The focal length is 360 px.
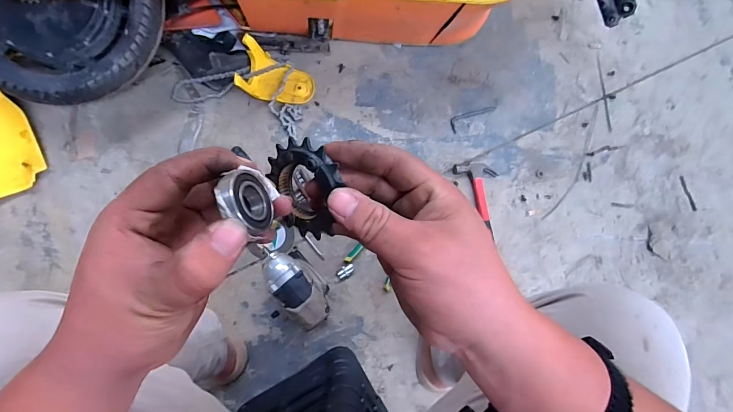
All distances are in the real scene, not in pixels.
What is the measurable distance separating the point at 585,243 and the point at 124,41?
106.0 cm

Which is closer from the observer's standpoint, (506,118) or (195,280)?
(195,280)

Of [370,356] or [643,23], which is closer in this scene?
[370,356]

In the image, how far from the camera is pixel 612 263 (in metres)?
0.86

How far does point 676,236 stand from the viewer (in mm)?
884

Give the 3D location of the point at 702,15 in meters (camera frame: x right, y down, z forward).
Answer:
(0.921, -0.521, 0.988)

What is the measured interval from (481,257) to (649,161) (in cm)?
97.3

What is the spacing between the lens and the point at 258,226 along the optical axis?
187 millimetres

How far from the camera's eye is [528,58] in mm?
913

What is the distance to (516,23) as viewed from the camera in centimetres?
93.6

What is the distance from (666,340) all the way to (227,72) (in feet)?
2.84

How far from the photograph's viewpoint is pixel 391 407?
739mm

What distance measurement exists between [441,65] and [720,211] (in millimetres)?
779

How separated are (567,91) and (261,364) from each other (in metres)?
0.97

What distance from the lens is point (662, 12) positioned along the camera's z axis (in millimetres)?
962

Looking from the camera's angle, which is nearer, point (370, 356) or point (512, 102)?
point (370, 356)

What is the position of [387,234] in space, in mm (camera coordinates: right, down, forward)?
(12, 16, 197)

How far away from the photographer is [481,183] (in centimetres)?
83.6

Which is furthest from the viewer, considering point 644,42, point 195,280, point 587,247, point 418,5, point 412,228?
point 644,42

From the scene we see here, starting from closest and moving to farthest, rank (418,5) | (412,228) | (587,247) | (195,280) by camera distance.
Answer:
(195,280), (412,228), (418,5), (587,247)

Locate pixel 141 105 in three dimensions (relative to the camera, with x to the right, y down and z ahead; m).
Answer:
(-0.504, -0.225, 0.807)

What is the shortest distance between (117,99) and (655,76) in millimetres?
1326

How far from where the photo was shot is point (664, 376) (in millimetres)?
305
